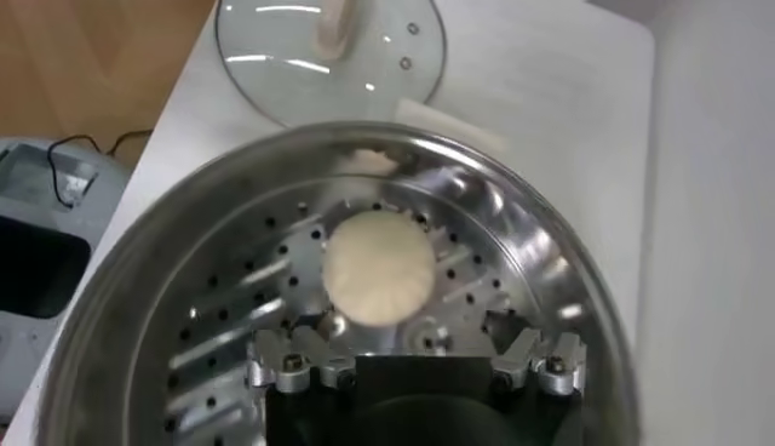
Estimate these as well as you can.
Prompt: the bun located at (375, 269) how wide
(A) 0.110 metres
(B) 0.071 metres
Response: (B)

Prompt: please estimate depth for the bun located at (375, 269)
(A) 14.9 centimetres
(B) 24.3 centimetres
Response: (B)

